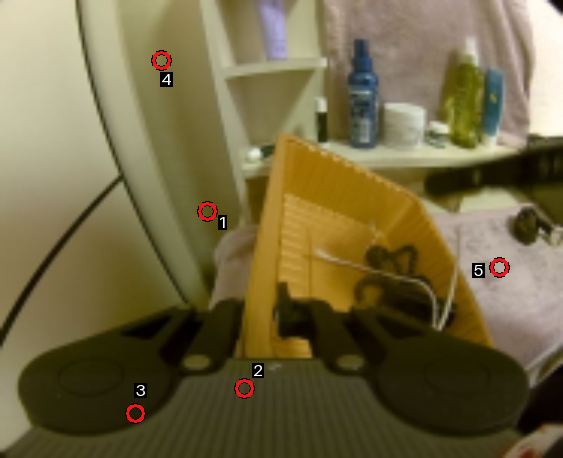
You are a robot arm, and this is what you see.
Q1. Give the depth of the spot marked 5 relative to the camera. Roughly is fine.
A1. approx. 25 cm

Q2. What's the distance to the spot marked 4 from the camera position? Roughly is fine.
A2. approx. 32 cm

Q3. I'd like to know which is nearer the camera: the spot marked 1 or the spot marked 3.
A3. the spot marked 3

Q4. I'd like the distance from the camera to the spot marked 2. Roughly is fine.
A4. approx. 5 cm

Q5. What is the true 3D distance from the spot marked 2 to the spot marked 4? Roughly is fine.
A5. approx. 43 cm

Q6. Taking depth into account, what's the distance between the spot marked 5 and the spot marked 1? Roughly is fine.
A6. approx. 50 cm

